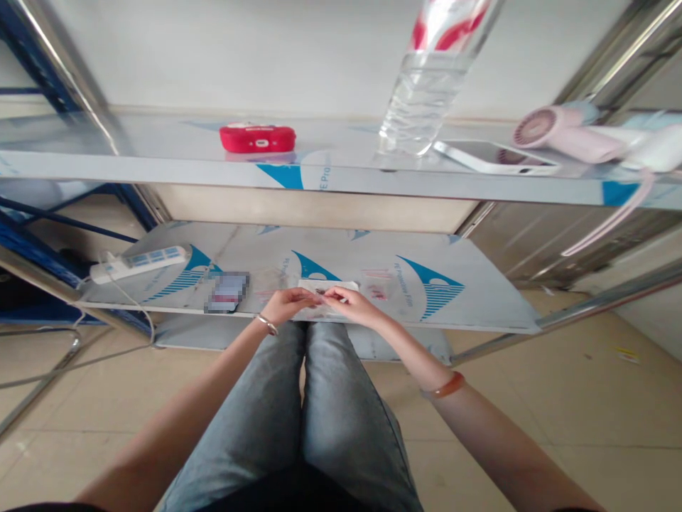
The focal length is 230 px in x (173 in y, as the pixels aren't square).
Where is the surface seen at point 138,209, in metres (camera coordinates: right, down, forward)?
(-0.755, -0.233, 0.740)

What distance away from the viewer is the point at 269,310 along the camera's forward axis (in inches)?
13.89

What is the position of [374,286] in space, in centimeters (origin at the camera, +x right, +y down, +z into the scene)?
(9.0, 11.3, 66.3)

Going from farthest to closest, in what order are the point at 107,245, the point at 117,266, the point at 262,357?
the point at 107,245
the point at 117,266
the point at 262,357

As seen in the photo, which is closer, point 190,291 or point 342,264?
point 190,291

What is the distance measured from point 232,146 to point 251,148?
22 millimetres

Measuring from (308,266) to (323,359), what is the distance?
0.34m

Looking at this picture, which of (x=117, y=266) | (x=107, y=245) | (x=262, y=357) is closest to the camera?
(x=262, y=357)

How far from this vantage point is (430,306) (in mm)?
623

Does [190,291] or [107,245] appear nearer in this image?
[190,291]

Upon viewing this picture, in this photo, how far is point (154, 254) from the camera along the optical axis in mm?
600

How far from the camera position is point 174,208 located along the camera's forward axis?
78.5 centimetres

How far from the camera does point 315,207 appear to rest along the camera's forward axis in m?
0.82

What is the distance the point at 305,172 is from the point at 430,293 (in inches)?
22.41

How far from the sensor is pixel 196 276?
59.6 centimetres

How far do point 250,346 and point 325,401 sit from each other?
213 mm

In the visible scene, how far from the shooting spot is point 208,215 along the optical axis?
2.678 feet

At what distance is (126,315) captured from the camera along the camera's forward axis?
0.72m

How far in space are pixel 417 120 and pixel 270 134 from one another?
17.2cm

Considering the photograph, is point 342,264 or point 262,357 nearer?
point 262,357

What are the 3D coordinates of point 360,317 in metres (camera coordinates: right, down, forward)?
(0.028, 0.130, 0.366)

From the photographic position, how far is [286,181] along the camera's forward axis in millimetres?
242

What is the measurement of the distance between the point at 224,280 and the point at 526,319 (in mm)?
784
